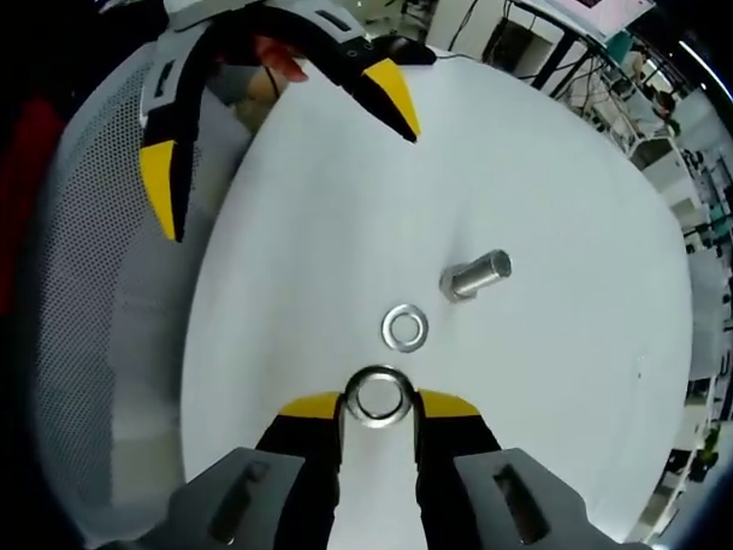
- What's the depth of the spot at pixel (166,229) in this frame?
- around 3.4 in
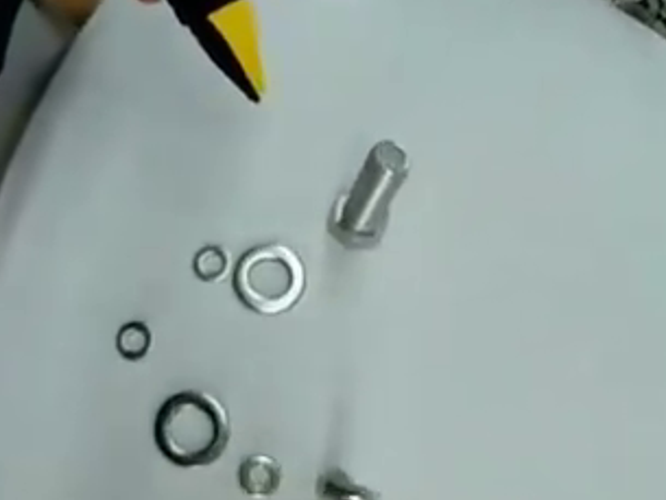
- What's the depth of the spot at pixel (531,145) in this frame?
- around 12.1 in
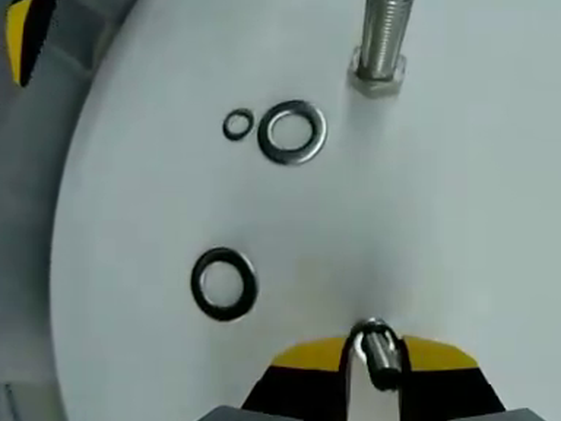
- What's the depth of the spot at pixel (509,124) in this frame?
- around 5.3 in
